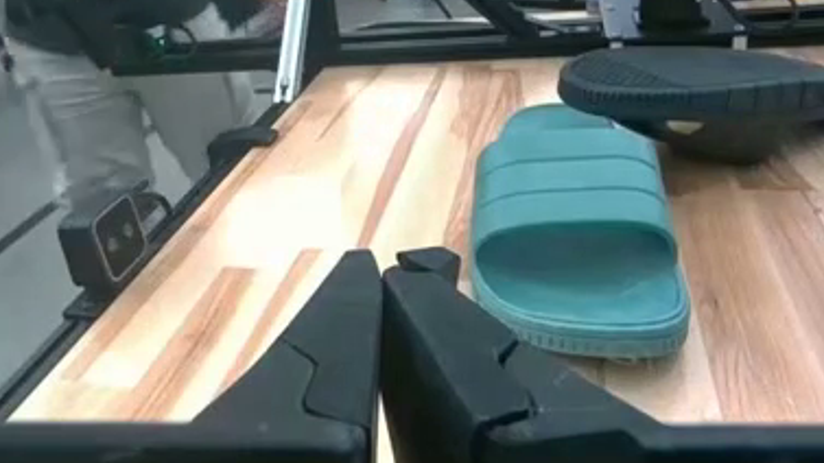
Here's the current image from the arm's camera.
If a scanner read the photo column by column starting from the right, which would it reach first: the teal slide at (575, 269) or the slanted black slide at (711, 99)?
the slanted black slide

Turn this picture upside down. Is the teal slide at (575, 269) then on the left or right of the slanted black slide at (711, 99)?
right

